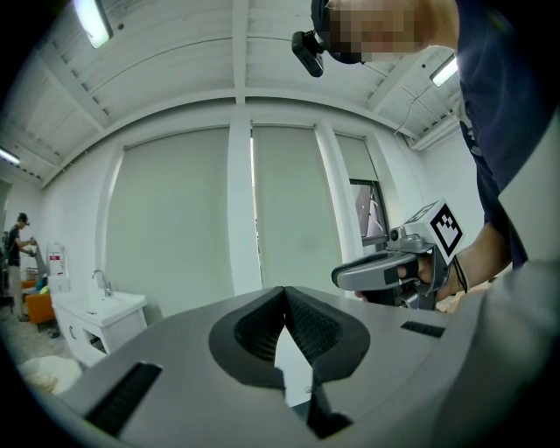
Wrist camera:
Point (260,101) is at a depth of one hundred eighteen centimetres.
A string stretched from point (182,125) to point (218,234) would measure one hundred thirty-four centimetres.
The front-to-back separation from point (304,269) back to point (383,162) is twenty-nine centimetres.
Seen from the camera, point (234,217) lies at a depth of ninety-seven centimetres.
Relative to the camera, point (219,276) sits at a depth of ninety-eight centimetres.
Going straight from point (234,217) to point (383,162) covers one hundred ninety-four centimetres.
